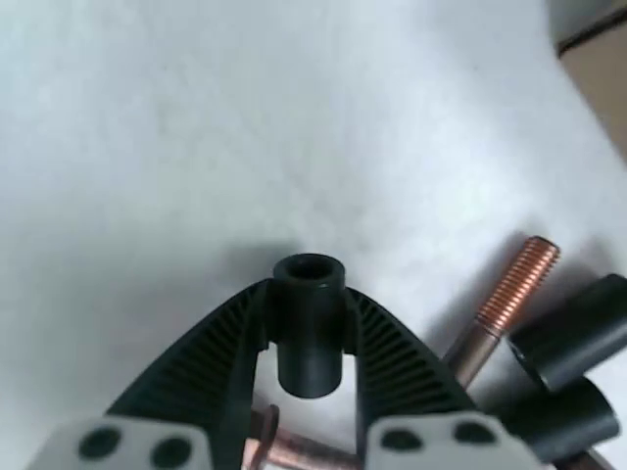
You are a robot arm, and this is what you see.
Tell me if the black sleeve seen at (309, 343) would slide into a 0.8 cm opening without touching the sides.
No
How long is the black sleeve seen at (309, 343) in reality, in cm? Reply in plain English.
In real life, the black sleeve seen at (309, 343) is about 4.1 cm long.
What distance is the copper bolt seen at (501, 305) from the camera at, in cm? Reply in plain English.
The copper bolt seen at (501, 305) has a depth from the camera of 12.2 cm.
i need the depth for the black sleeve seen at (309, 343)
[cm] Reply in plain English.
The camera sees the black sleeve seen at (309, 343) at a depth of 11.8 cm.
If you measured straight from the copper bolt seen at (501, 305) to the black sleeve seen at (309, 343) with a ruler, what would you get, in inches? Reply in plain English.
In the real scene, the copper bolt seen at (501, 305) and the black sleeve seen at (309, 343) are separated by 2.1 in, point to point.
